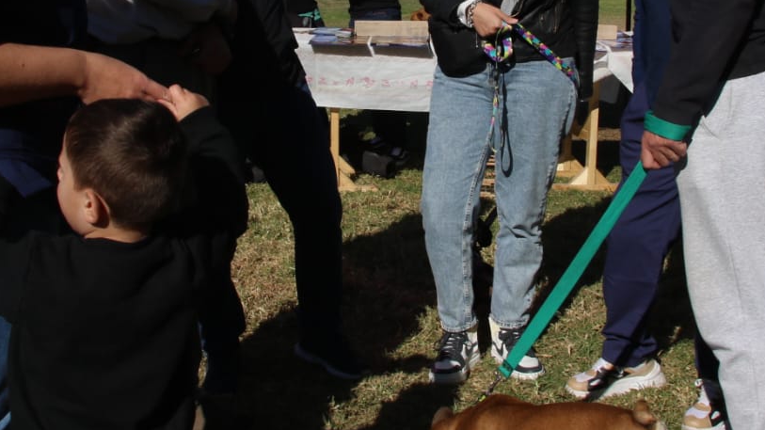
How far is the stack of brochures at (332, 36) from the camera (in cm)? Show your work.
Opposite edges: (311, 35), (353, 38)
Actual size ≈ 28.4 cm
Size in the image = √((353 − 311)² + (38 − 35)²) = 42 px
Focal length ≈ 990 px
Depth = focal length × actual size ÷ size in the image = 990 × 28.4 ÷ 42 = 669.4 cm
